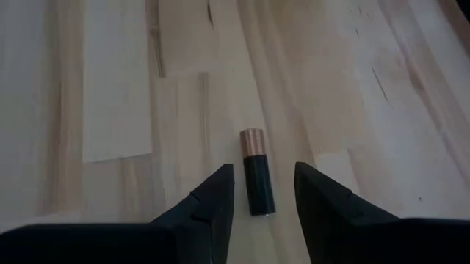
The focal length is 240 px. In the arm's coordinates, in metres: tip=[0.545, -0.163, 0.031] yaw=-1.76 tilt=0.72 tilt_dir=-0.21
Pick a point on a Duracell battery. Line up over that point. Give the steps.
Duracell battery: pixel (253, 147)
Going straight down, the gripper lands at: (255, 181)
Offset right in the image ≈ -0.001 m
Offset up in the image ≈ 0.020 m
Image right, in the arm's axes = (cos(yaw), sin(yaw)) = (cos(-1.76), sin(-1.76)) = (-0.188, -0.982)
Image up, in the arm's axes = (-sin(yaw), cos(yaw)) = (0.982, -0.188)
Move = offset right × image right + offset up × image up = -0.001 × (-0.188, -0.982) + 0.020 × (0.982, -0.188) = (0.020, -0.003) m
New position = tip + move = (0.545, -0.163) + (0.020, -0.003) = (0.565, -0.166) m
Distance to move = √(0.020² + (-0.003)²) = 0.02022 m
Already lined up (within 0.02 m)? 0.02022 ≥ 0.02, so no
